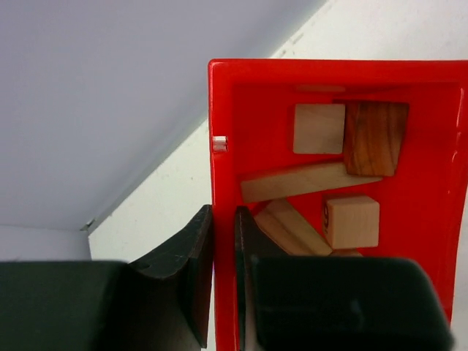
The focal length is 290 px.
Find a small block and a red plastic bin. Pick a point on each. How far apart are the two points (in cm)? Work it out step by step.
Small block: at (319, 123), depth ~ 16.3 cm
Red plastic bin: at (417, 205), depth ~ 15.5 cm
Offset in the image plane ~ 6.9 cm
Depth offset = 16.3 - 15.5 = 0.8 cm
Total distance = sqrt(offset in the image plane**2 + depth offset**2) = sqrt(6.9**2 + 0.8**2) = 6.9 cm
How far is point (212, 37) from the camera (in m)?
0.403
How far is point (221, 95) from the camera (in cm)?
11.4
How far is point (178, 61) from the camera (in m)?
0.414
